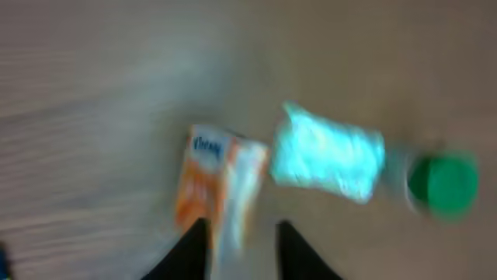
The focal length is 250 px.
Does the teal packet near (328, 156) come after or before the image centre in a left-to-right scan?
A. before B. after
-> B.
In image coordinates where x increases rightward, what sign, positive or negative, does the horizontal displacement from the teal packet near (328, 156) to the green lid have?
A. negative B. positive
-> B.
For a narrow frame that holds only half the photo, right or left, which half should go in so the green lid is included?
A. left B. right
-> B.
